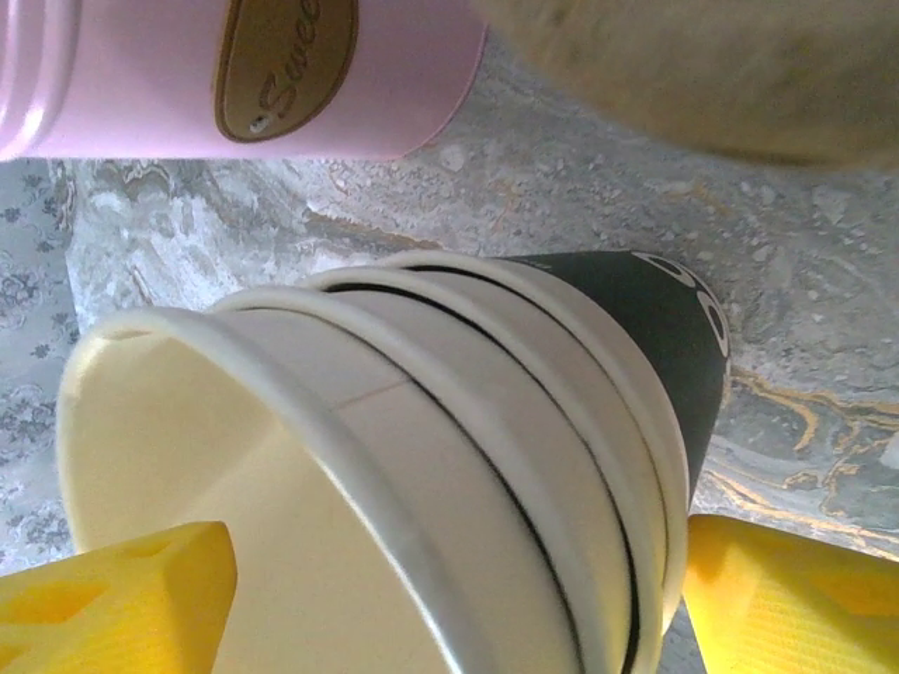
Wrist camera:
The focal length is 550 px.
Measure the sideways offset of the paper cup located at (410,555) from the jaws. Use centimeters. Left by 0.5 cm
Quick one: depth of the paper cup located at (410,555)? Use centimeters. About 5.0 cm
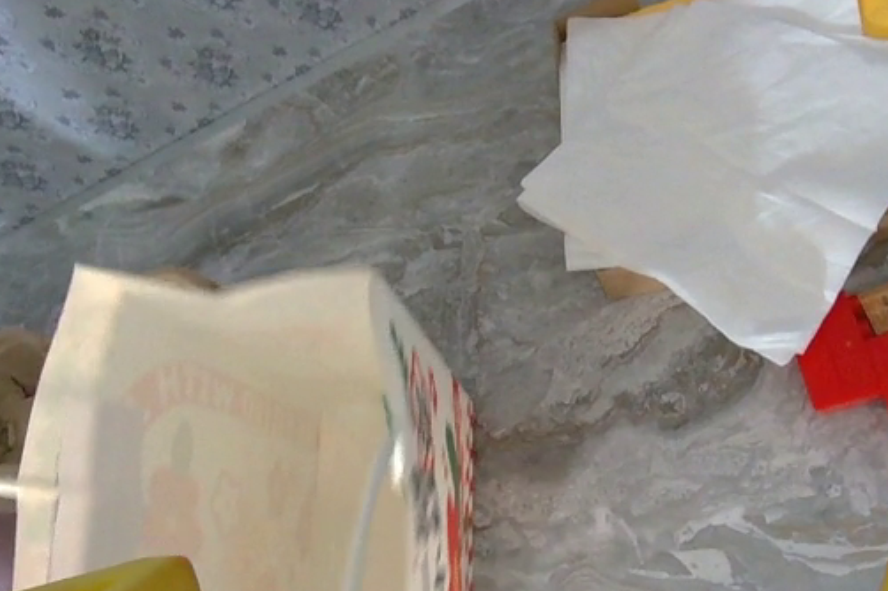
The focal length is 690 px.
Measure the sideways offset of the cardboard box located at (621,283) from the jaws. Use centimeters. Right by 5.9 cm
Quick one: depth of the cardboard box located at (621,283)? Use centimeters. About 46.4 cm
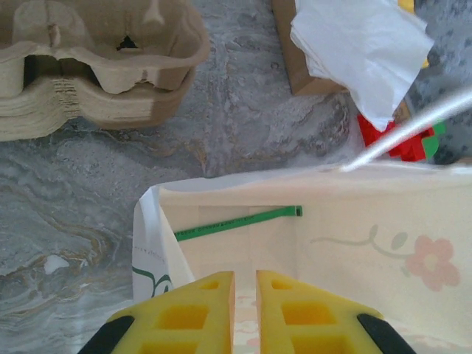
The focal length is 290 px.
Measure the sideways offset of the bag located at (380,239) from the jaws. Use centimeters. Right by 12.5 cm
Quick one: depth of the cardboard box located at (304,84)? Use centimeters. About 40.2 cm
